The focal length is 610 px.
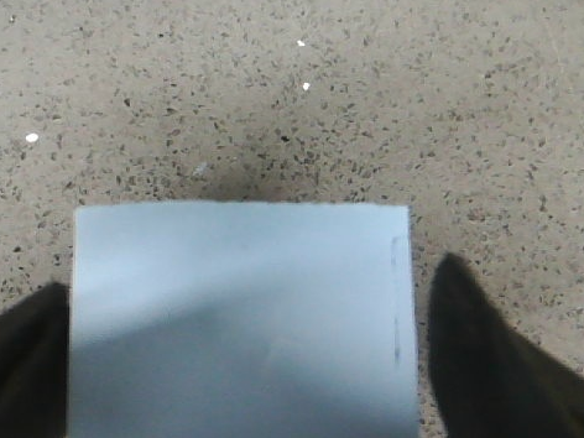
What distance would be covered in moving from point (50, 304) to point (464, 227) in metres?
0.18

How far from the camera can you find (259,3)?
23.8cm

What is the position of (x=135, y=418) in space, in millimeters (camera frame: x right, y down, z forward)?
(-25, 32, 97)

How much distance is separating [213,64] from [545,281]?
15.1 cm

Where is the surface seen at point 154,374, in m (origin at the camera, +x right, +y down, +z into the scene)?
(-0.022, 0.025, 0.098)

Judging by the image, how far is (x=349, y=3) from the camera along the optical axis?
0.799ft

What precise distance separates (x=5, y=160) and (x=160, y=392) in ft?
0.50

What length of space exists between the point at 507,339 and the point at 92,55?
7.51 inches

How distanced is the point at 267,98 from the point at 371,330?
0.15m

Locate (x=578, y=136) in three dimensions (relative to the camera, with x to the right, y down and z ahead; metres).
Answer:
(0.114, -0.033, 0.247)

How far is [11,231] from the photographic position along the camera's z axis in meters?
0.21

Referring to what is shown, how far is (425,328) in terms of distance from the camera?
227mm

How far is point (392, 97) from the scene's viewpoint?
240mm

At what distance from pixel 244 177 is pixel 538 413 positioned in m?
0.16

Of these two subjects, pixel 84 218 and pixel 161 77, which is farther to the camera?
pixel 161 77

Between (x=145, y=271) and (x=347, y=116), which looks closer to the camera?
(x=145, y=271)

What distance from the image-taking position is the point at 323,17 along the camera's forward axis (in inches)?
9.49

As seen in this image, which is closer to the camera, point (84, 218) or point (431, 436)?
point (84, 218)

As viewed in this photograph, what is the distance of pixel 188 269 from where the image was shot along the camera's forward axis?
0.334 ft

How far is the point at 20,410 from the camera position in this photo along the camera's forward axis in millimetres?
84

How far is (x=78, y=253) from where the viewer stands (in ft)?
0.33
